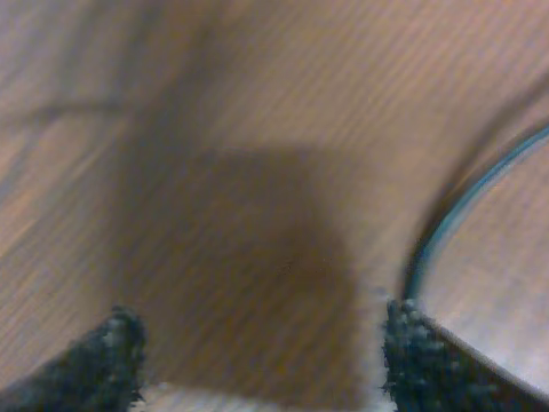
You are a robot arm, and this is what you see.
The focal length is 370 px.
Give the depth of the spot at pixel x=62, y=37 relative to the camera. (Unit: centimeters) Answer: 13.4 cm
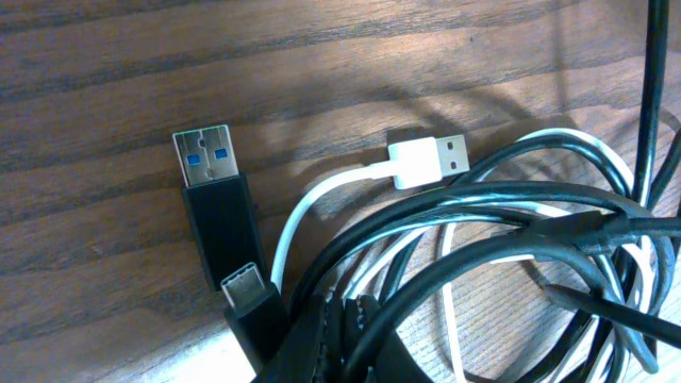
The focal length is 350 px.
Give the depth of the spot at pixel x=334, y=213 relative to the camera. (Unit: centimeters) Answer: 10.1 cm
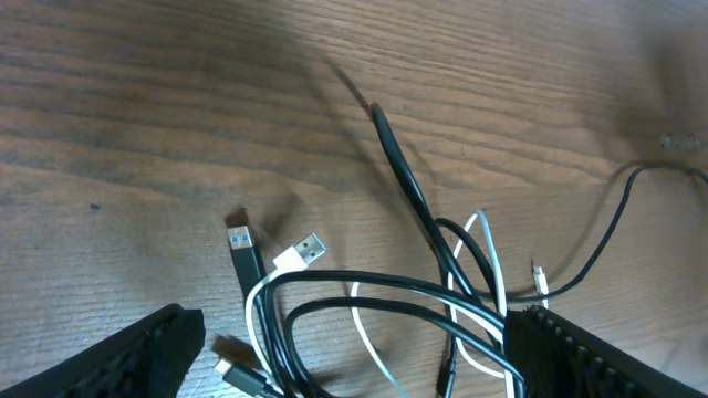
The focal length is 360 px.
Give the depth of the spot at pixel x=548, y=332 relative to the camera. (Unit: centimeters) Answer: 8.1 cm
